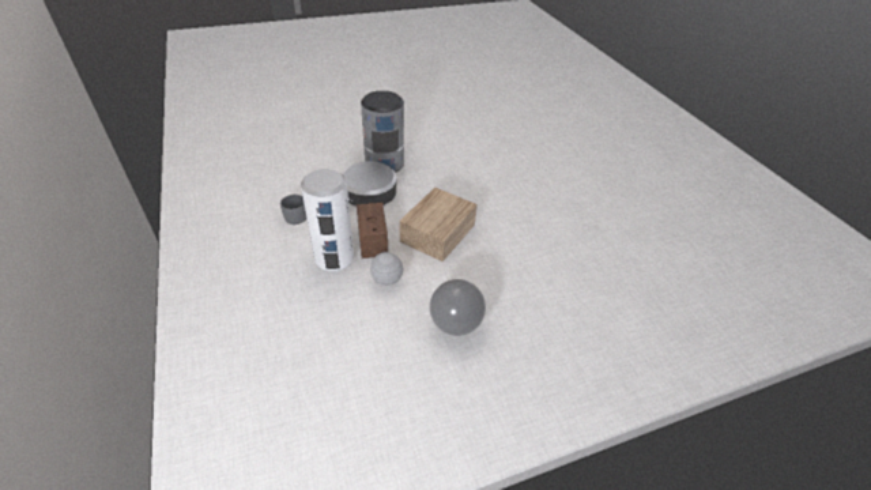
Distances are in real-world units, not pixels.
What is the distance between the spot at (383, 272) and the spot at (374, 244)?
2.4 inches
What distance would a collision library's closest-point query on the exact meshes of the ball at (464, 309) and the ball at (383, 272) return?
2.3 inches
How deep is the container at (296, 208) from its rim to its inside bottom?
1.0 inches
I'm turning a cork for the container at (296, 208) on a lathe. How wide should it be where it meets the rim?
1.3 inches
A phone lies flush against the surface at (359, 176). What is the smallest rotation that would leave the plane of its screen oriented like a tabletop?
0 degrees
